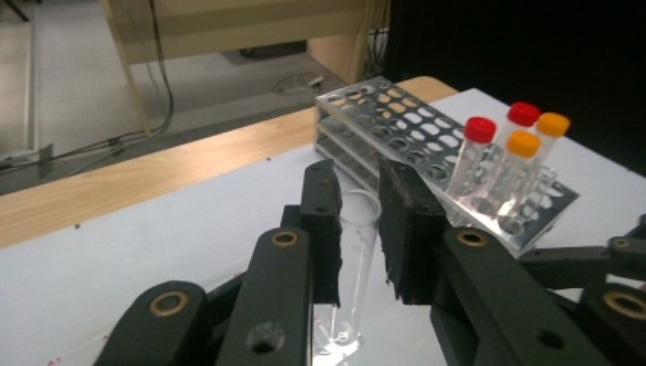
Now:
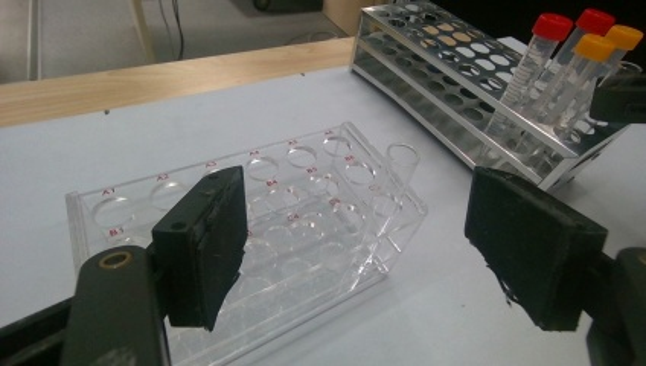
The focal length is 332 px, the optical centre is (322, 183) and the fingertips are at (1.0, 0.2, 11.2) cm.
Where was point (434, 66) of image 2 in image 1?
[385, 154]
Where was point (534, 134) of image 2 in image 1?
[478, 226]
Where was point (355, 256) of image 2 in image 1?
out of view
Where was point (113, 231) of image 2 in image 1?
out of view
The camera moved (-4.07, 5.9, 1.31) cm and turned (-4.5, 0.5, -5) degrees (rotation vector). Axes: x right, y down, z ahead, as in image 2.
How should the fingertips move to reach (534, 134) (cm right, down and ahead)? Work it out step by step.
Match in image 1: (478, 226)
Lens distortion: small
Without the rotation = (478, 226) rotated by (4.5, -0.5, 5) degrees = (470, 213)
Shift in y = 213 - 134 = 79 px
Pixels from centre = 213 - 183 = 30 px
Depth = (focal length * move down - pixels from centre * move ahead) / shift = (332 * 5.9 - 30 * 1.31) / 79 = (1958.8 - 39.3) / 79 = 1919.5 / 79 = 24.3 cm
Right of the camera = (x - centre x) * depth / focal length = (534 - 322) * 24.3 / 332 = 15.5 cm
Down from the camera = (y - centre y) * depth / focal length = (134 - 183) * 24.3 / 332 = -3.6 cm
From the fingertips = (right, down, depth) - fingertips = (15.5, -3.6, 24.3) - (1.0, 0.2, 11.2) = (14.5, -3.8, 13.1) cm
If I closed now, would that point be between the fingertips? no
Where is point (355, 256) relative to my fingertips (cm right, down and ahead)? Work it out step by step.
Match in image 1: out of view, so can't triangulate
Depth: about 17.7 cm
Right of the camera = (x - centre x) * depth / focal length = (355 - 322) * 17.7 / 332 = 1.8 cm
Down from the camera = (y - centre y) * depth / focal length = (256 - 183) * 17.7 / 332 = 3.9 cm
From the fingertips = (right, down, depth) - fingertips = (1.8, 3.9, 17.7) - (1.0, 0.2, 11.2) = (0.8, 3.7, 6.5) cm
If I closed now, would that point be between the fingertips? no
